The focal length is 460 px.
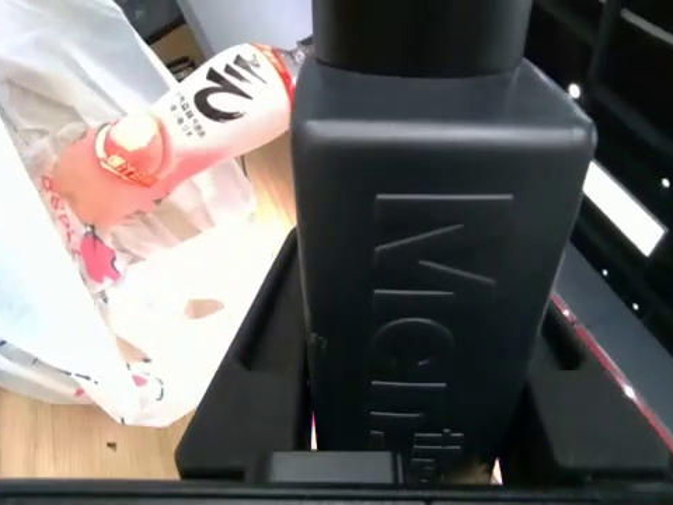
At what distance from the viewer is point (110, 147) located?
12.19 inches

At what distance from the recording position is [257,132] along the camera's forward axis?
0.323 meters

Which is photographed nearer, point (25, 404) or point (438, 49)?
point (438, 49)

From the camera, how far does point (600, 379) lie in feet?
0.248

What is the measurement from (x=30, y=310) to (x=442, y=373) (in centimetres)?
18.0

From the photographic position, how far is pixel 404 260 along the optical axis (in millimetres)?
61

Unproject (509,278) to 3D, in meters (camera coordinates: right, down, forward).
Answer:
(0.024, 0.004, 0.061)

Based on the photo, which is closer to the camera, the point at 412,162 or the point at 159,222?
the point at 412,162

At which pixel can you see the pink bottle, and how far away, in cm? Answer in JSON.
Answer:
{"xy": [195, 104], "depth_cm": 30.7}

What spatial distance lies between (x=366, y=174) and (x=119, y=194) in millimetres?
305

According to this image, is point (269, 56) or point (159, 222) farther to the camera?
point (159, 222)

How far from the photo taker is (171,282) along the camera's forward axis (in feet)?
1.098

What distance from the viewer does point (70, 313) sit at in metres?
0.191

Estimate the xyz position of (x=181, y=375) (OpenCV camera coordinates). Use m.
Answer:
(-0.077, 0.062, 0.233)

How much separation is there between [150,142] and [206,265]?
3.76 inches

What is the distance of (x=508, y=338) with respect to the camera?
67 mm

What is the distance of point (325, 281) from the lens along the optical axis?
0.213 ft

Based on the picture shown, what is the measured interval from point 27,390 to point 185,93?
20.0cm

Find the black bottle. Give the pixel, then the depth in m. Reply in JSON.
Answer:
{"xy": [440, 281], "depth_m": 0.062}
